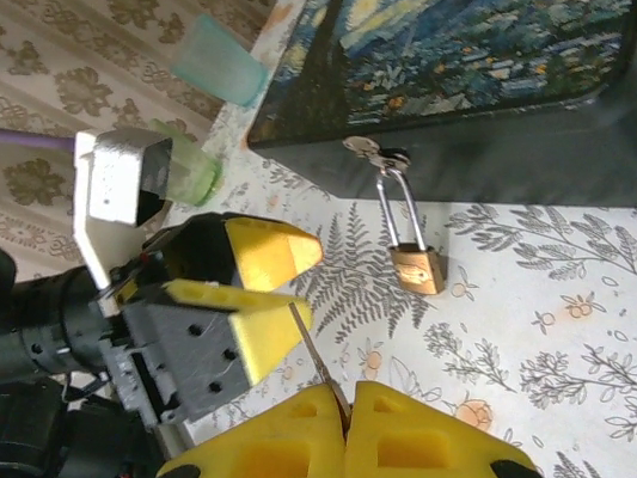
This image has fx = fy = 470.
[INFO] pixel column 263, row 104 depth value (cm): 32.5
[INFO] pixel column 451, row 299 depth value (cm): 25.2
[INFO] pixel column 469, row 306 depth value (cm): 24.1
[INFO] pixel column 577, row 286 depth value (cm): 20.3
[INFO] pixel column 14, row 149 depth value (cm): 62.3
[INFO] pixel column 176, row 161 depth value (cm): 52.9
